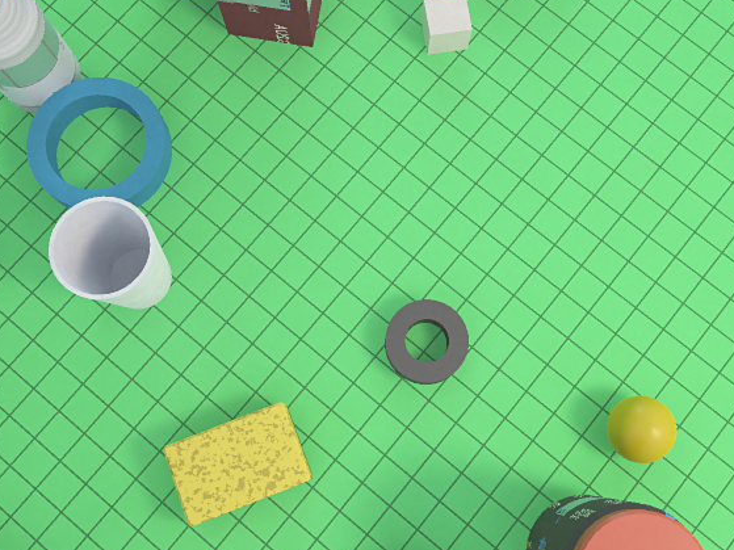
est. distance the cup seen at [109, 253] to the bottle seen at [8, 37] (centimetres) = 16
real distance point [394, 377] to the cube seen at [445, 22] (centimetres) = 27
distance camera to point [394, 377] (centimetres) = 65
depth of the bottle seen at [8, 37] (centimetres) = 59
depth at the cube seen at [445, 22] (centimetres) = 67
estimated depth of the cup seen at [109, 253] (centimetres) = 65
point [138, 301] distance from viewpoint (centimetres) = 61
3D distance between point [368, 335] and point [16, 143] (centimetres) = 32
